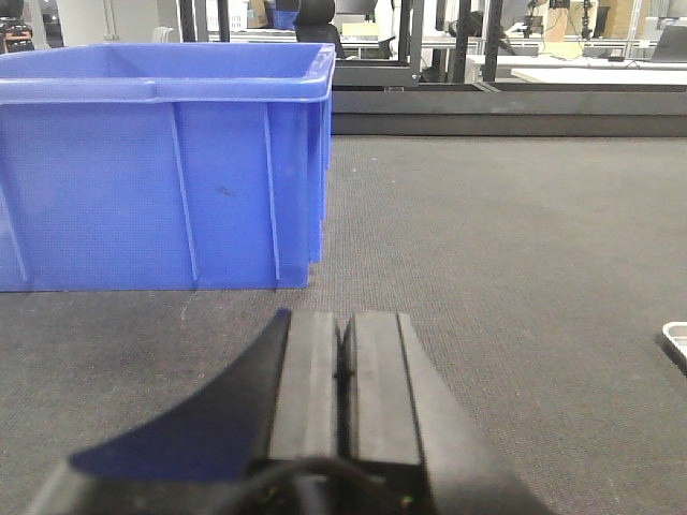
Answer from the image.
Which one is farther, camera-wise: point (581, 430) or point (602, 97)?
point (602, 97)
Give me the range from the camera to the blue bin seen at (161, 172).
roughly 38.8 cm
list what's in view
Gripper jaws, a large blue bin, a tabletop, a dark metal frame, part of a light-rimmed object at the right edge, and a black chair, white desks and assorted equipment in the background.
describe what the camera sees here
A gripper's jaws reach in from the bottom over a dull grey-brown work surface with a plastic container at the left, and a cluttered workspace is visible behind a dark metal frame.
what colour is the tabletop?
It's a dull grey-brown.
